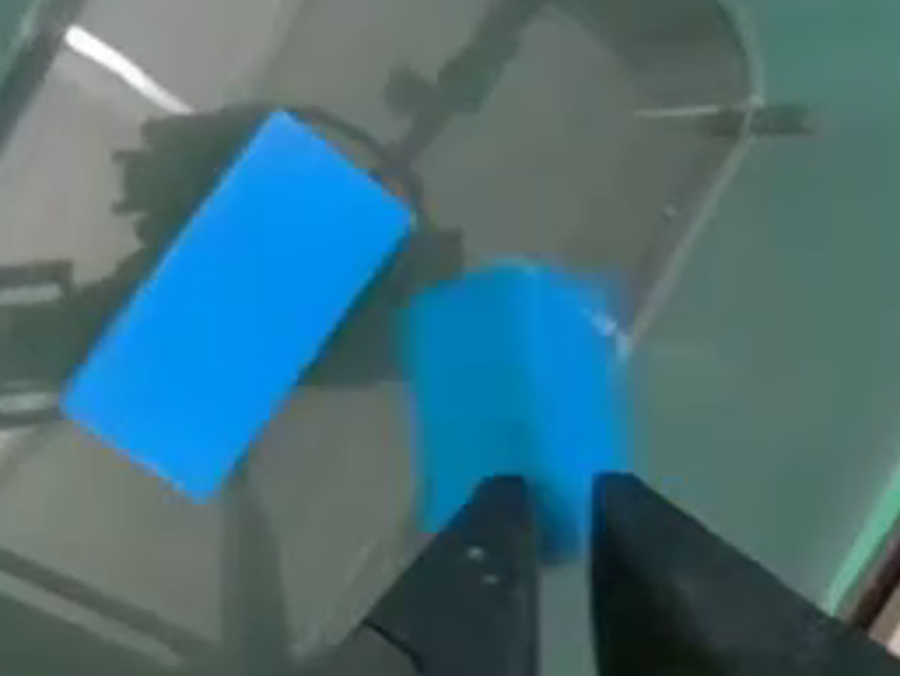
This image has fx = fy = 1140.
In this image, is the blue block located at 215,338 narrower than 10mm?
no

